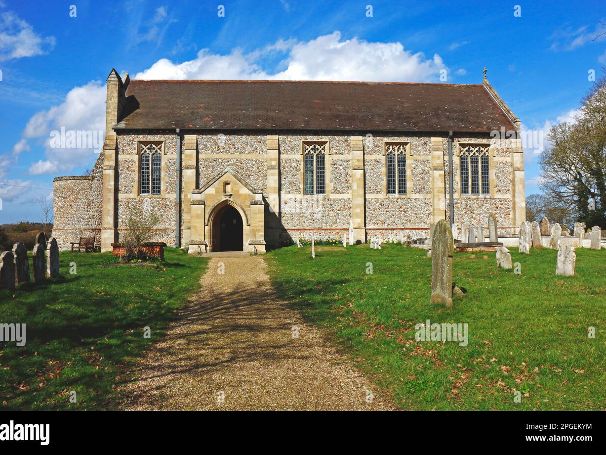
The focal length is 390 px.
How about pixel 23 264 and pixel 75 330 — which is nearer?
pixel 75 330

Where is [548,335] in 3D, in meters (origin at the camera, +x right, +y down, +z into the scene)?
(4.17, 1.83, 6.76)

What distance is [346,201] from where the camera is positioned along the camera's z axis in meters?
27.3

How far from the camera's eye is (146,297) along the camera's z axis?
1087 cm

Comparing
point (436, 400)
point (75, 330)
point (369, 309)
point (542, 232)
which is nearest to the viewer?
point (436, 400)

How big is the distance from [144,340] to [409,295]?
627 centimetres

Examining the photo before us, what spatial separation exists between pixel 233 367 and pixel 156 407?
156 cm

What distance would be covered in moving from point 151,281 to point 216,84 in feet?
72.5

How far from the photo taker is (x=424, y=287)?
1070 cm

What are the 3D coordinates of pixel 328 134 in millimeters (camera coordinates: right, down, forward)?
(1743, -6464, 27365)

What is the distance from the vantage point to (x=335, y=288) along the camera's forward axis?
11989mm

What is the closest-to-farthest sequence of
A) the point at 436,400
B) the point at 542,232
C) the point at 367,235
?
the point at 436,400 < the point at 542,232 < the point at 367,235

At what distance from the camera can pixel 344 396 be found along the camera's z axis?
5.39 meters

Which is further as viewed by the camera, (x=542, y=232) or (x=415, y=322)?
(x=542, y=232)

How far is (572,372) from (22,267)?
12.4m

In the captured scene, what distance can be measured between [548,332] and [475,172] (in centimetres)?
2415

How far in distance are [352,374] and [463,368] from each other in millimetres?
1711

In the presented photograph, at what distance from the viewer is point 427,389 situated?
5533 millimetres

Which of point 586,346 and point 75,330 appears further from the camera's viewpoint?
point 75,330

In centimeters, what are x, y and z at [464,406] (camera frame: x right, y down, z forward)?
(206, 228, 507)

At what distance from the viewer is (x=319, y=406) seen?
5.10 metres

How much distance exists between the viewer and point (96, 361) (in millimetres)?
6458

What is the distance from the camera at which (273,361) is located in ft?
21.9
